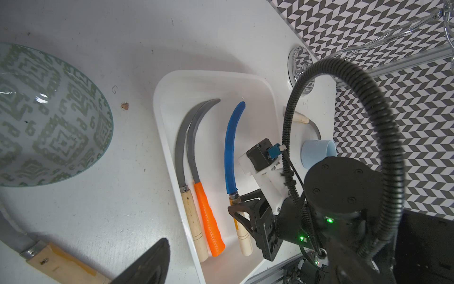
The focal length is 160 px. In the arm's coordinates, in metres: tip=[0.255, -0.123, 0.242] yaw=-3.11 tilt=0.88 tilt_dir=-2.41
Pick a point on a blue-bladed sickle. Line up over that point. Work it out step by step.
Blue-bladed sickle: pixel (230, 148)
Where the gripper would land: (147, 189)
Error right in the picture ≈ 0.120 m
Error up in the picture ≈ 0.064 m
Picture right, in the arm's axes = (cos(yaw), sin(yaw)) = (cos(-3.11), sin(-3.11)) = (-1.000, -0.032)
Picture up, in the arm's axes = (-sin(yaw), cos(yaw)) = (0.032, -1.000)
Move = error right × picture right + error up × picture up = 0.120 × (-1.000, -0.032) + 0.064 × (0.032, -1.000) = (-0.118, -0.068) m
Goal = tip + move = (0.255, -0.123) + (-0.118, -0.068) = (0.137, -0.191) m
Length of the move = √((-0.118)² + (-0.068)²) = 0.136 m
Lined up before the move (within 0.02 m)? 0.136 ≥ 0.02, so no
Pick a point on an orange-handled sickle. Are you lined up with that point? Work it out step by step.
Orange-handled sickle: pixel (208, 221)
Where the gripper would land: (147, 189)
Error right in the picture ≈ 0.108 m
Error up in the picture ≈ -0.070 m
Picture right, in the arm's axes = (cos(yaw), sin(yaw)) = (cos(-3.11), sin(-3.11)) = (-1.000, -0.032)
Picture up, in the arm's axes = (-sin(yaw), cos(yaw)) = (0.032, -1.000)
Move = error right × picture right + error up × picture up = 0.108 × (-1.000, -0.032) + (-0.070) × (0.032, -1.000) = (-0.110, 0.067) m
Goal = tip + move = (0.255, -0.123) + (-0.110, 0.067) = (0.145, -0.056) m
Length of the move = √((-0.110)² + 0.067²) = 0.129 m
Lined up (within 0.02 m)? 0.129 ≥ 0.02, so no
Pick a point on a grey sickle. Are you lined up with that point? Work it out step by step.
Grey sickle: pixel (194, 221)
Where the gripper would land: (147, 189)
Error right in the picture ≈ 0.073 m
Error up in the picture ≈ -0.060 m
Picture right, in the arm's axes = (cos(yaw), sin(yaw)) = (cos(-3.11), sin(-3.11)) = (-1.000, -0.032)
Picture up, in the arm's axes = (-sin(yaw), cos(yaw)) = (0.032, -1.000)
Move = error right × picture right + error up × picture up = 0.073 × (-1.000, -0.032) + (-0.060) × (0.032, -1.000) = (-0.075, 0.058) m
Goal = tip + move = (0.255, -0.123) + (-0.075, 0.058) = (0.180, -0.065) m
Length of the move = √((-0.075)² + 0.058²) = 0.095 m
Lined up (within 0.02 m)? 0.095 ≥ 0.02, so no
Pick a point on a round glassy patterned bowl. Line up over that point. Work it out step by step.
Round glassy patterned bowl: pixel (49, 117)
Where the gripper would land: (147, 189)
Error right in the picture ≈ -0.105 m
Error up in the picture ≈ 0.092 m
Picture right, in the arm's axes = (cos(yaw), sin(yaw)) = (cos(-3.11), sin(-3.11)) = (-1.000, -0.032)
Picture up, in the arm's axes = (-sin(yaw), cos(yaw)) = (0.032, -1.000)
Move = error right × picture right + error up × picture up = -0.105 × (-1.000, -0.032) + 0.092 × (0.032, -1.000) = (0.108, -0.089) m
Goal = tip + move = (0.255, -0.123) + (0.108, -0.089) = (0.363, -0.212) m
Length of the move = √(0.108² + (-0.089)²) = 0.140 m
Lined up before the move (within 0.02 m)? 0.140 ≥ 0.02, so no
